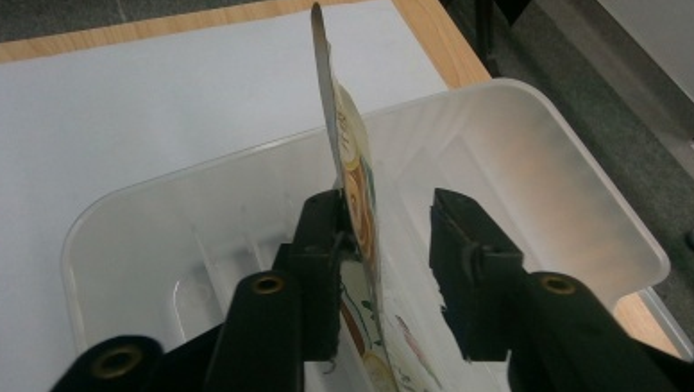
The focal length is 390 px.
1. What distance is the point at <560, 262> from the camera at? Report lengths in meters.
0.220
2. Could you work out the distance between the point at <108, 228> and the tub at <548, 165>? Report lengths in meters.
0.218
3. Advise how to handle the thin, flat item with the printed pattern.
Grip it firmly by its flat faces and keep it upright so it doesn't slip or bend.
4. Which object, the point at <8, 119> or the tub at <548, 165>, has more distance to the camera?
point at <8, 119>
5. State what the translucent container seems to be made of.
Clear or frosted plastic
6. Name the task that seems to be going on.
Picking up or placing a thin, flat item at a container
